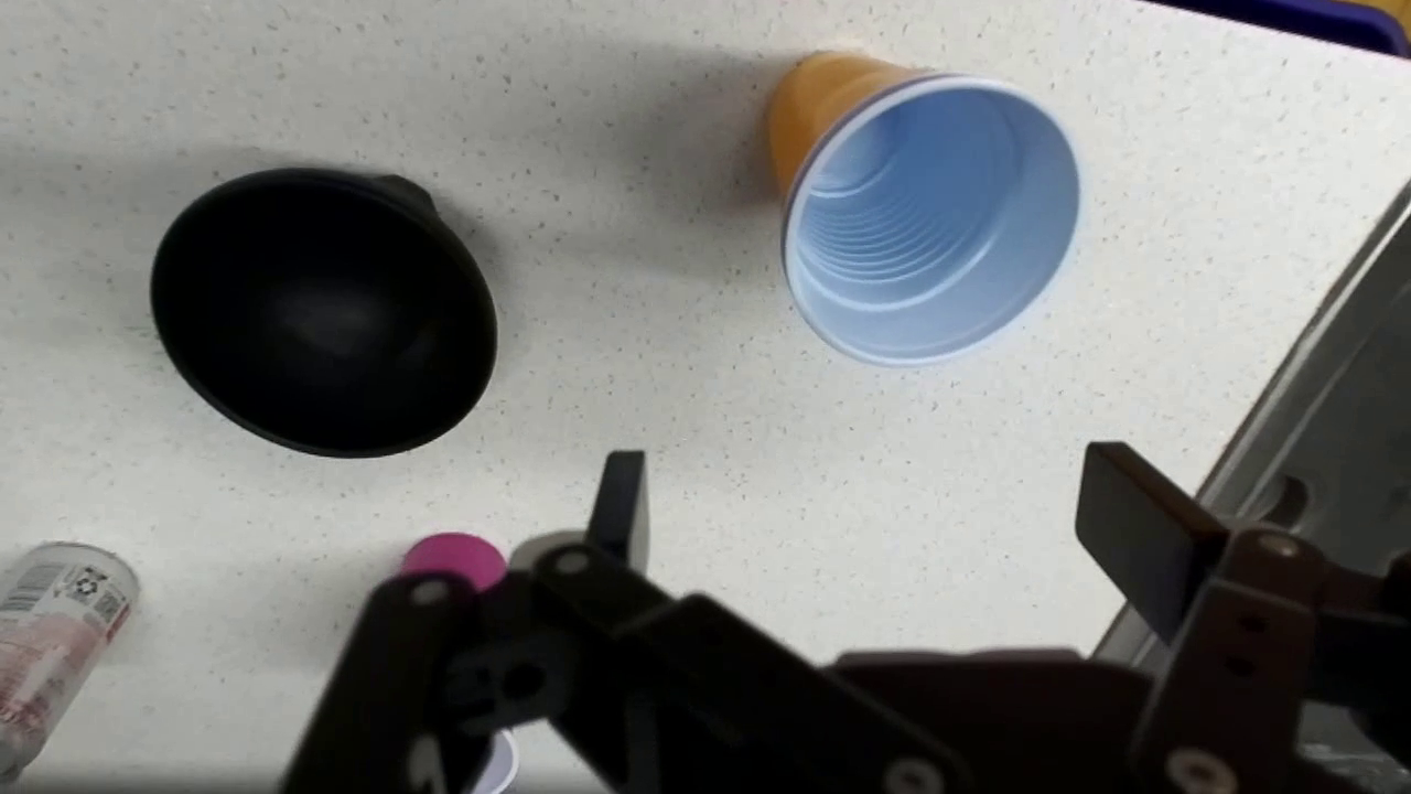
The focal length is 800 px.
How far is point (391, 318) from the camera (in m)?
0.361
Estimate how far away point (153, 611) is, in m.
0.455
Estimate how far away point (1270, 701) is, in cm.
7.7
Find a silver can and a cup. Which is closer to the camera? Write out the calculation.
Silver can: at (71, 586), depth ≈ 40.1 cm
Cup: at (923, 156), depth ≈ 31.5 cm
Comparison: 31.5 < 40.1
Closer to the camera: cup
